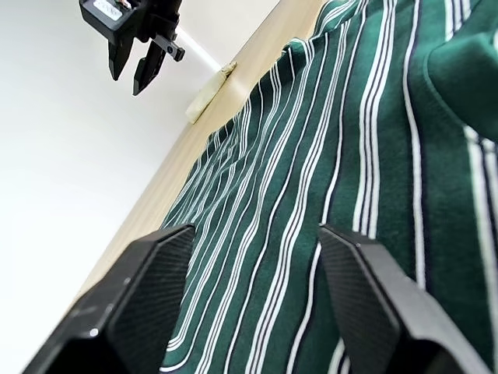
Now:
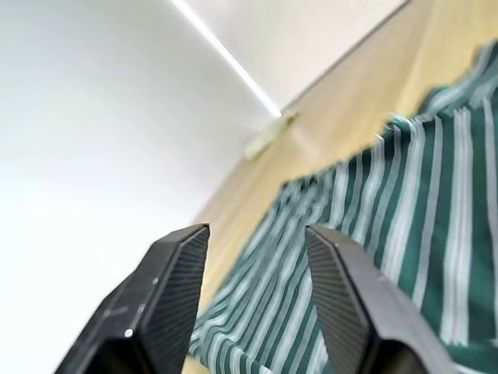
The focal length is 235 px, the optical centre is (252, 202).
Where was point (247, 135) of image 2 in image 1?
[188, 96]
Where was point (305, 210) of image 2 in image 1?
[221, 156]
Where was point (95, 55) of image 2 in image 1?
out of view
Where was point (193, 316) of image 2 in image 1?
on the gripper
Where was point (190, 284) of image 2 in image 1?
on the gripper
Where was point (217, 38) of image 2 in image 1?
out of view
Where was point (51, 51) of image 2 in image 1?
out of view
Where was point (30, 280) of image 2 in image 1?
out of view
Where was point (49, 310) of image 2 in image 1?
out of view
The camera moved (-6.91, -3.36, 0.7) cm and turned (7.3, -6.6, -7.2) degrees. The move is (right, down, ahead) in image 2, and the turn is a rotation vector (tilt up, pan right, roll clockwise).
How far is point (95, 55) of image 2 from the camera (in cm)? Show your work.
Match in image 1: out of view, so can't triangulate
Depth ~ 67.0 cm
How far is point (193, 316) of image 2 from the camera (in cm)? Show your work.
Match in image 1: it moves with the camera, so can't triangulate
Depth ~ 8.0 cm
